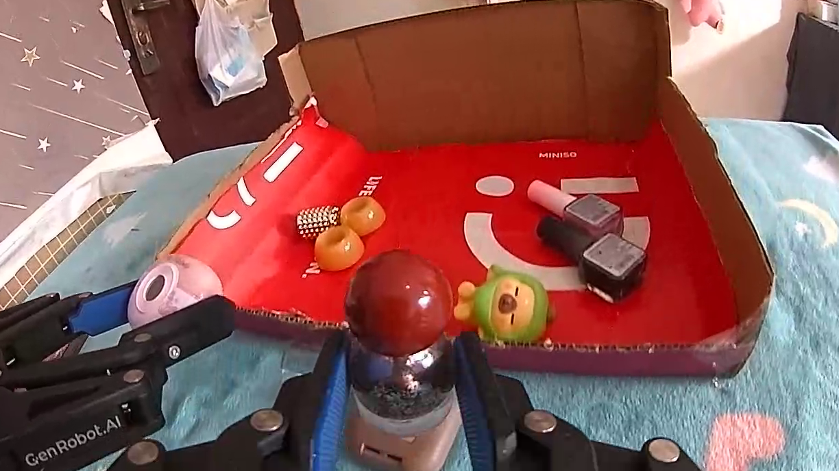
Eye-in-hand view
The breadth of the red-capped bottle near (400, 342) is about 1.0 inches.
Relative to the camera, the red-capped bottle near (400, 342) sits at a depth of 3.9 inches.
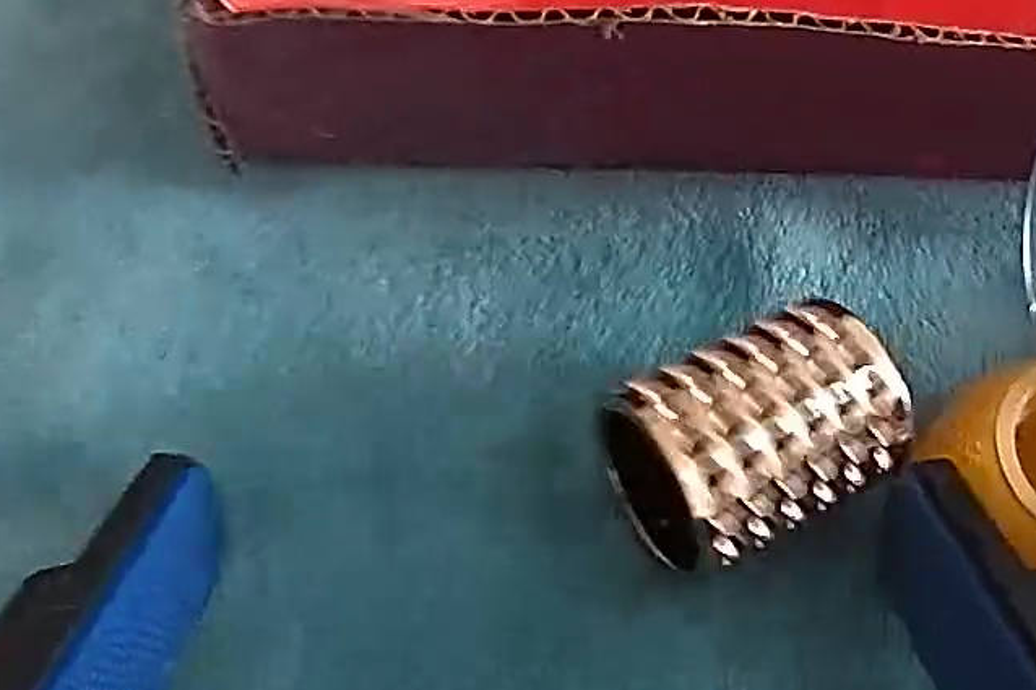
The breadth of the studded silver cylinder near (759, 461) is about 0.9 inches.
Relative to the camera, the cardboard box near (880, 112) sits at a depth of 5.4 inches.
